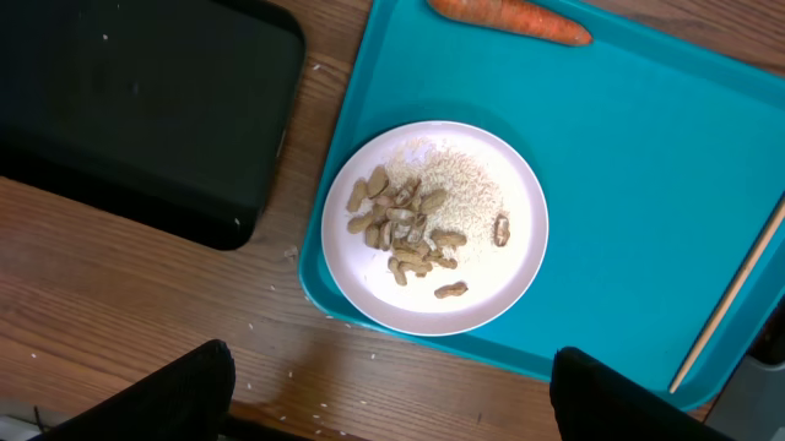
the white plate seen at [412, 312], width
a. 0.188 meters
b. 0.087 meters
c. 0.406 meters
a. 0.188 meters
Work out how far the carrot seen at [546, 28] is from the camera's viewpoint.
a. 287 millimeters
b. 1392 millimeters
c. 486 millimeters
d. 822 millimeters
a. 287 millimeters
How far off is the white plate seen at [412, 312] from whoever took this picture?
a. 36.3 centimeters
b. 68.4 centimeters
a. 36.3 centimeters
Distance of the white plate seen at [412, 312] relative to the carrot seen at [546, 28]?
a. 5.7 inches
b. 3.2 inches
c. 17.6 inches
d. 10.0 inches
d. 10.0 inches
